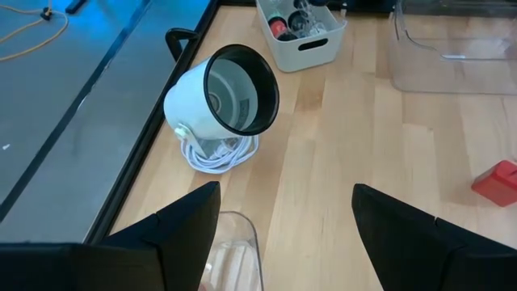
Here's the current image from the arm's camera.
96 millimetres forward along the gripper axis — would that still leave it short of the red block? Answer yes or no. yes
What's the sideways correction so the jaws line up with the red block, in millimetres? 302 millimetres right
